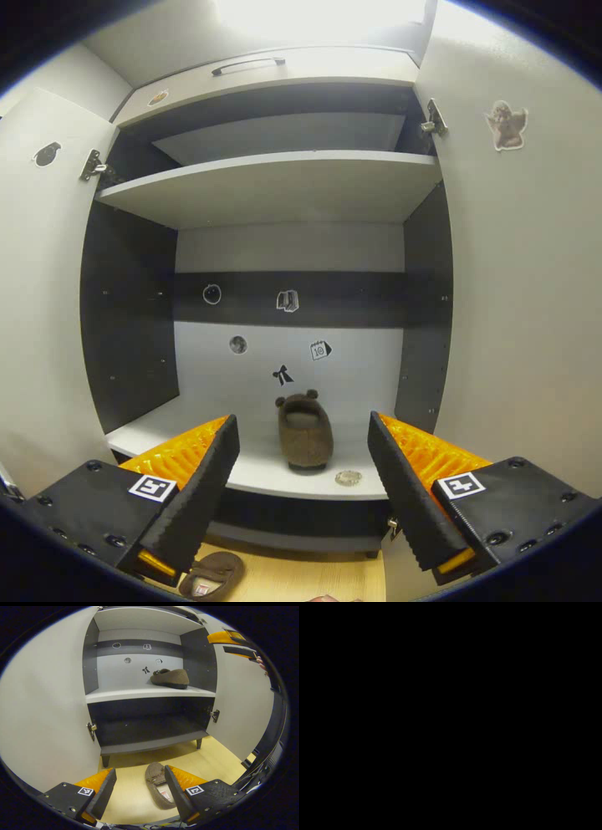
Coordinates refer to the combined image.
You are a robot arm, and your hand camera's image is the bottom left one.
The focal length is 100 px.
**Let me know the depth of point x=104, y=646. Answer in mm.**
350mm

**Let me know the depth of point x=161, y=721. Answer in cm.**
47.4cm

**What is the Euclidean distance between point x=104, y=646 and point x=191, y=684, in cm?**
52.3cm

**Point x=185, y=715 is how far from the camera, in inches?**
21.8in

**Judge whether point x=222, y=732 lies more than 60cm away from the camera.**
no

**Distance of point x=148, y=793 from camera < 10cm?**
no

